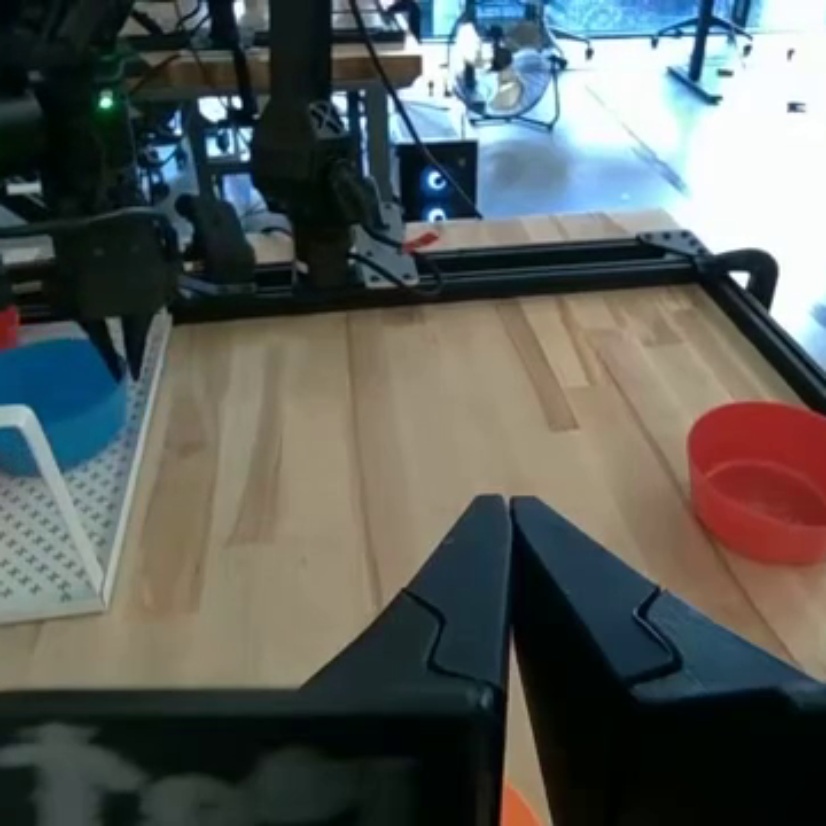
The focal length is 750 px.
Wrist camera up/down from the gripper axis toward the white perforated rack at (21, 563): down
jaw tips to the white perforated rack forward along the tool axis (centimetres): 29.3
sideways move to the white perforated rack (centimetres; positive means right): -27.3
